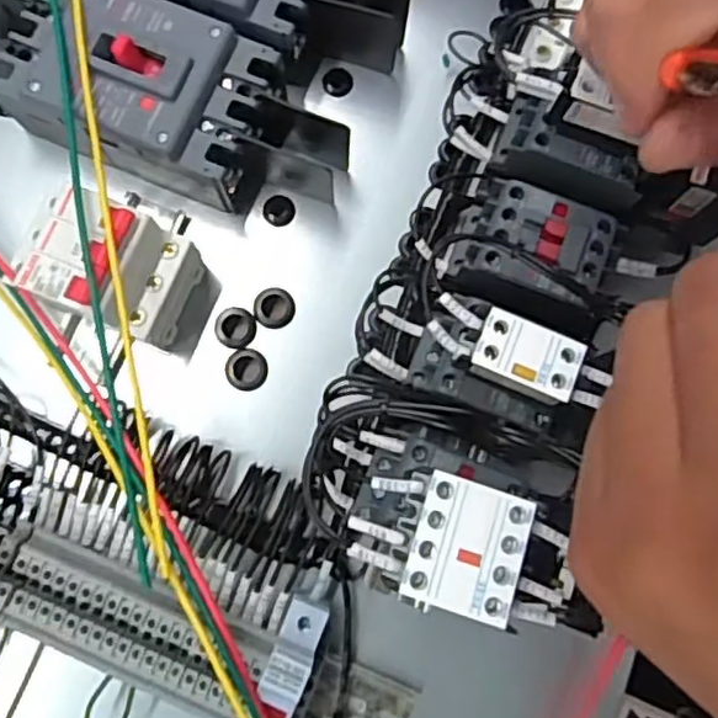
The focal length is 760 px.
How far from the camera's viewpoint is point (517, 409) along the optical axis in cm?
32.5

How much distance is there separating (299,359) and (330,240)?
2.76 inches

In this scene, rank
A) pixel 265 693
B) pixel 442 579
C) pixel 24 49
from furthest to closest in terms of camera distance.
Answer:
pixel 24 49 > pixel 265 693 > pixel 442 579

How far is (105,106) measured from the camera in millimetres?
353

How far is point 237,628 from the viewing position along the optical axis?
13.72 inches

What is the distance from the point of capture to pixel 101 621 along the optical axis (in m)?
0.344

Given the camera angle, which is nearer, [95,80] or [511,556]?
[511,556]

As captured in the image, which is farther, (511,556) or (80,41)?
(80,41)

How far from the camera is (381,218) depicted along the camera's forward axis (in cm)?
42.5

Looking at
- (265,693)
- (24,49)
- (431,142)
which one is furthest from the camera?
(431,142)

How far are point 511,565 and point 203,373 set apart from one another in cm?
20.4

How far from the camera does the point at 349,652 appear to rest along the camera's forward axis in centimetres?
37.8

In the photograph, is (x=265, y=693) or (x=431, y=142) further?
(x=431, y=142)

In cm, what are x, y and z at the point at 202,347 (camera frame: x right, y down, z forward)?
(-8.6, -0.7, 41.6)

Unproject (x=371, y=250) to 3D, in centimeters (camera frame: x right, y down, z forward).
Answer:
(0.7, -6.2, 42.4)

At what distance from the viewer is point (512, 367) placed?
290mm

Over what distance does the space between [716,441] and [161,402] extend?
12.55 inches

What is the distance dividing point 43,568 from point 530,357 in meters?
0.231

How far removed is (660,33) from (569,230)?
126 millimetres

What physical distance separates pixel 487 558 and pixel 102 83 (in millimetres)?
275

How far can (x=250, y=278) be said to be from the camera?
450 mm

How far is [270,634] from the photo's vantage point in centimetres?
35.1

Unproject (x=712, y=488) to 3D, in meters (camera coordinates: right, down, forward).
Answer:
(0.062, 0.022, 0.136)
